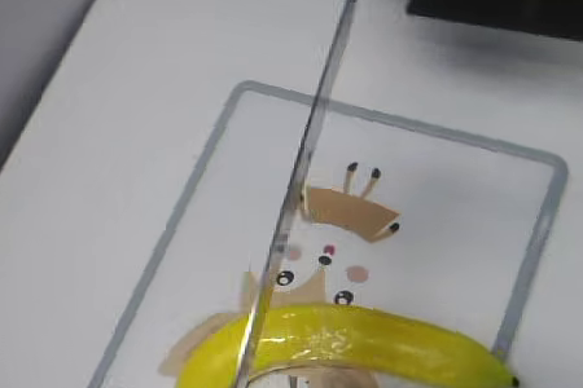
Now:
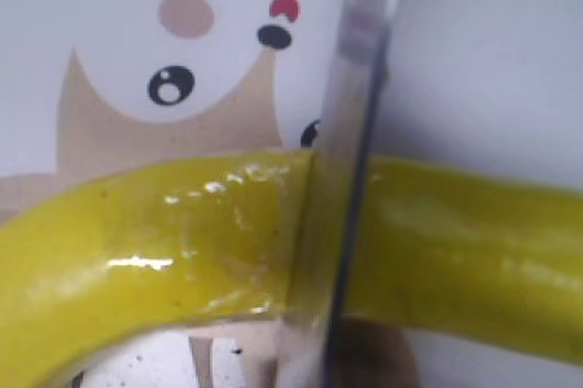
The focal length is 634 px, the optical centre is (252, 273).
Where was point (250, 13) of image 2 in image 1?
[316, 251]
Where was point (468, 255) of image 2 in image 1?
[382, 340]
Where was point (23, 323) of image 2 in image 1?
[233, 359]
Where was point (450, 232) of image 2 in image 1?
[375, 332]
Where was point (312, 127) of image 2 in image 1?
[338, 294]
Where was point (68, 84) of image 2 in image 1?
[246, 277]
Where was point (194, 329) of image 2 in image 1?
[290, 372]
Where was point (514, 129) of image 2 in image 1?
[419, 298]
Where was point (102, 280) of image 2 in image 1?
[260, 345]
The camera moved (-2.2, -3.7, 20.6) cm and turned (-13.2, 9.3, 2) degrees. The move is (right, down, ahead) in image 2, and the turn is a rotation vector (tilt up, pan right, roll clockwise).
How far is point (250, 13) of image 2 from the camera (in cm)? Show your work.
In image 1: (316, 251)
Lens distortion: small
Corrected for the turn = (316, 251) rotated by (13.2, -9.3, -2) degrees = (209, 100)
Shift in y = 100 - 13 = 87 px
Pixels from centre = 100 - 273 = -173 px
Depth = (focal length * move down - pixels from centre * move ahead) / shift = (634 * (-3.7) - (-173) * 20.6) / 87 = (-2345.8 - (-3563.8)) / 87 = 1218 / 87 = 14.0 cm
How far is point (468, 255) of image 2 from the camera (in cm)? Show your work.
In image 1: (382, 340)
Lens distortion: small
Corrected for the turn = (382, 340) rotated by (13.2, -9.3, -2) degrees = (277, 190)
Shift in x = 277 - 468 = -191 px
Pixels from centre = 277 - 252 = 25 px
Depth = (focal length * move right - pixels from centre * move ahead) / shift = (634 * (-2.2) - 25 * 20.6) / (-191) = (-1394.8 - 515) / (-191) = -1909.8 / (-191) = 10.0 cm
